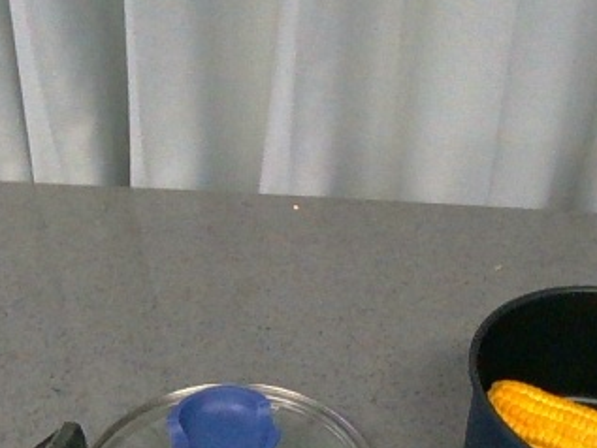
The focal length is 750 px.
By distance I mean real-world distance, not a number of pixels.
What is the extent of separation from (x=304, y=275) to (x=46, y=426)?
24.1cm

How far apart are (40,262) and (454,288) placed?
0.343 metres

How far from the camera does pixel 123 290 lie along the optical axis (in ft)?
1.938

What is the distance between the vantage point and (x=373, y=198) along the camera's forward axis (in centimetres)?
75.2

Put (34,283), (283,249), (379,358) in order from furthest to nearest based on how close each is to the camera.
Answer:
(283,249), (34,283), (379,358)

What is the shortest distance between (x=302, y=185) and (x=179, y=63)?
159mm

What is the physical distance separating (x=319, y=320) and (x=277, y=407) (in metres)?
0.106

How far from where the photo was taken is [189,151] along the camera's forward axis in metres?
0.734

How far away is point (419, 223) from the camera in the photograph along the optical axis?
69.8 cm

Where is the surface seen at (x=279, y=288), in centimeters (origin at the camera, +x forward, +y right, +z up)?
(59.2, -1.5, -5.2)

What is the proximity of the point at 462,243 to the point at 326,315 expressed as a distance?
16.6 cm

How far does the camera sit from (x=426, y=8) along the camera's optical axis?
2.155 ft

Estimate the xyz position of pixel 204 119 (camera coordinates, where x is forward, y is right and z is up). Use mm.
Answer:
(727, -89, 97)

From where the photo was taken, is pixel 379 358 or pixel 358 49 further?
pixel 358 49

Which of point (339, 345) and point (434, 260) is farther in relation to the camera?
point (434, 260)

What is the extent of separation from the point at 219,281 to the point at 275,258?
0.188ft

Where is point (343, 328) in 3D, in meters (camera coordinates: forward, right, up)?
(0.540, 0.033, -0.076)

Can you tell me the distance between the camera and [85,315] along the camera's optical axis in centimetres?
56.0

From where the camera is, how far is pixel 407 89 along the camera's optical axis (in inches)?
27.44

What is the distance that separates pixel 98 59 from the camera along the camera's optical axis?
0.710 metres

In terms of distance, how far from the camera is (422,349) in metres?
0.518

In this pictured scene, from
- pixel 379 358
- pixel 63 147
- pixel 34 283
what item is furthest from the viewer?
pixel 63 147
